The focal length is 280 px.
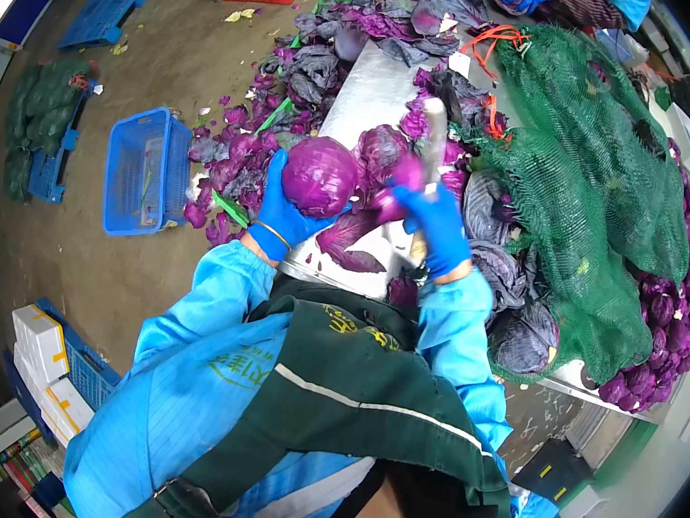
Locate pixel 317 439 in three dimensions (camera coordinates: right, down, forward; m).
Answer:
(-0.014, 0.108, 0.141)

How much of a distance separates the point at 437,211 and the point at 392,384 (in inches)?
7.47

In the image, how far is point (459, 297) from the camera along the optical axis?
300 mm

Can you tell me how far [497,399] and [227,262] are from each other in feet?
1.28

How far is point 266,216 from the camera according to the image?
1.160 feet

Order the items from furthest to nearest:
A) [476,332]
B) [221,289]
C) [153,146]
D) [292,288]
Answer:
1. [153,146]
2. [292,288]
3. [221,289]
4. [476,332]

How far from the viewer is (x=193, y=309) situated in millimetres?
320

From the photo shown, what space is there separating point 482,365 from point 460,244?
159mm

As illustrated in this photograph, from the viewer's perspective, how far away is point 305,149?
329 mm

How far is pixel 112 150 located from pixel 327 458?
4.964ft

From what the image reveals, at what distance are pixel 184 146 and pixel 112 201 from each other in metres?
0.47

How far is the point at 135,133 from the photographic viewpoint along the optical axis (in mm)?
1045

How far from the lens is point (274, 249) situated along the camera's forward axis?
366mm

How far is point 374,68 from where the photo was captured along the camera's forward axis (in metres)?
0.49

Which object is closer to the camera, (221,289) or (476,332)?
(476,332)

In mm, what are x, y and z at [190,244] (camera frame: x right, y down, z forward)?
(-801, -75, 1291)

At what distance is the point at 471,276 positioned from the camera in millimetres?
307

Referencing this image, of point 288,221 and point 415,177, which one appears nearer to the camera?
point 415,177

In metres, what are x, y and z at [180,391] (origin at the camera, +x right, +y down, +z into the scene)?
(-0.101, 0.083, 0.137)

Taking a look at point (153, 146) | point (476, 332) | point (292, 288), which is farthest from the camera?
point (153, 146)

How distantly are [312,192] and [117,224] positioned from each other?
4.399ft

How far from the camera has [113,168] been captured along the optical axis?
38.02 inches

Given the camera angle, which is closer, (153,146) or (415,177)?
(415,177)
